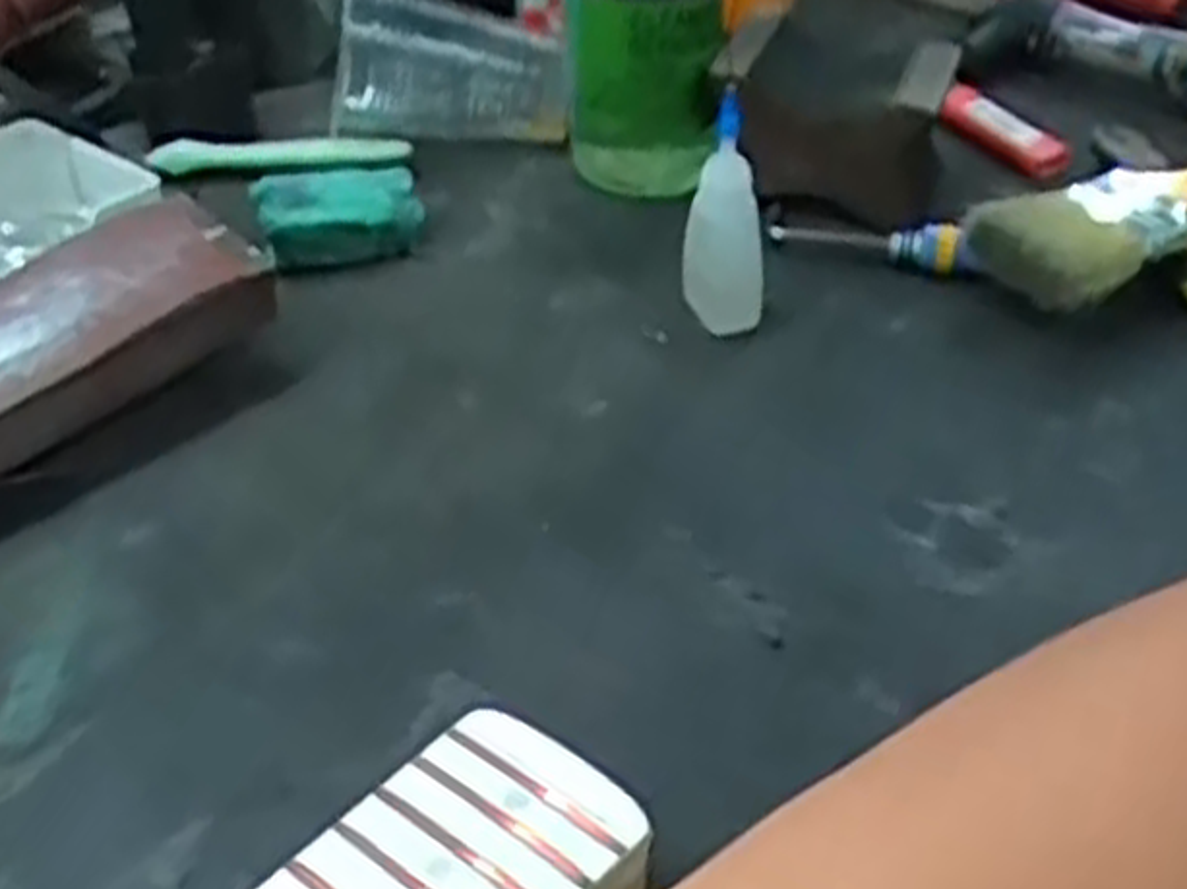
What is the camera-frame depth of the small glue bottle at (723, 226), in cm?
51.5
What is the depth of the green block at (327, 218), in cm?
55.1
